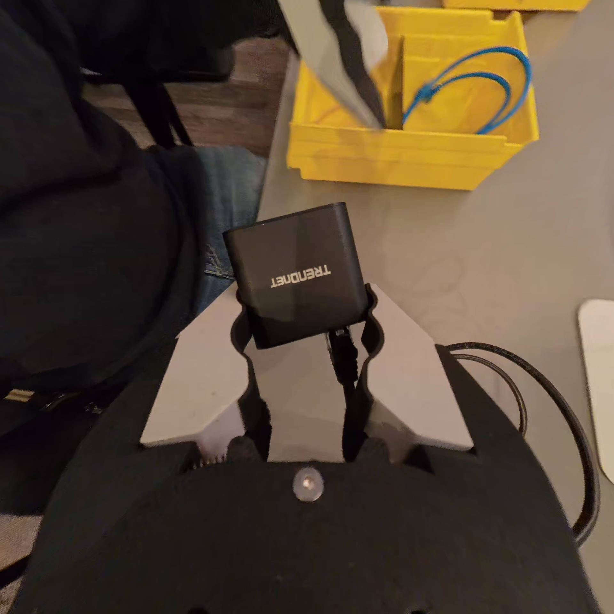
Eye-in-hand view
Find out if the spot at pixel (452, 204) is farther than 90 cm from the camera
True or false? false
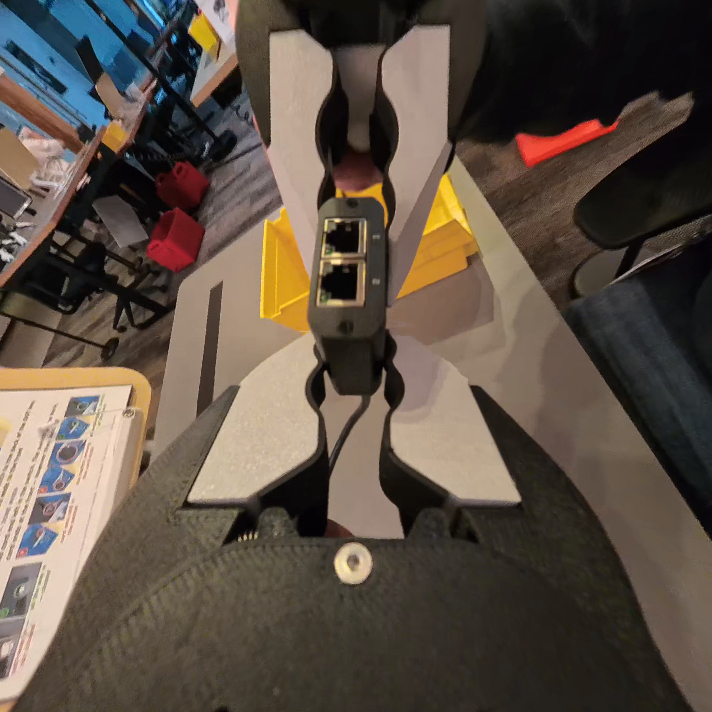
Find out if the spot at pixel (178, 337) is farther than 60 cm from the camera
True or false? true
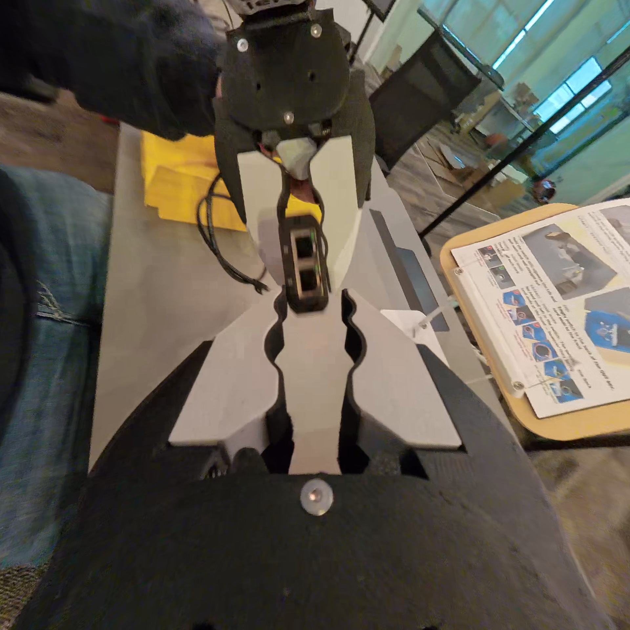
Find out if the spot at pixel (320, 79) is farther than 10 cm from the camera
True or false? true
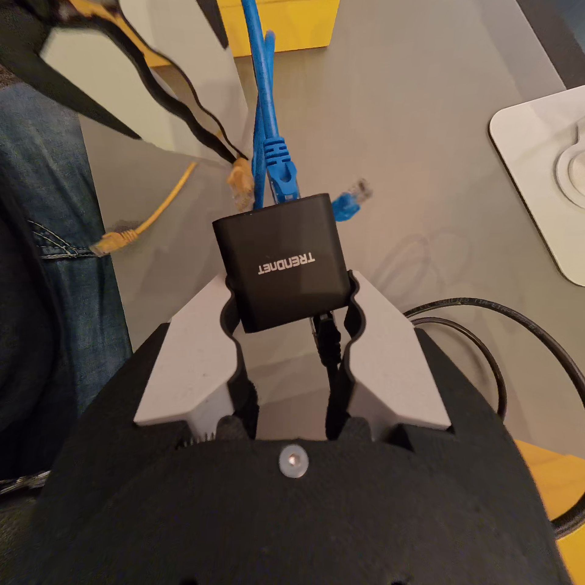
Find out if the spot at pixel (82, 79) is farther than 20 cm from the camera
True or false? false
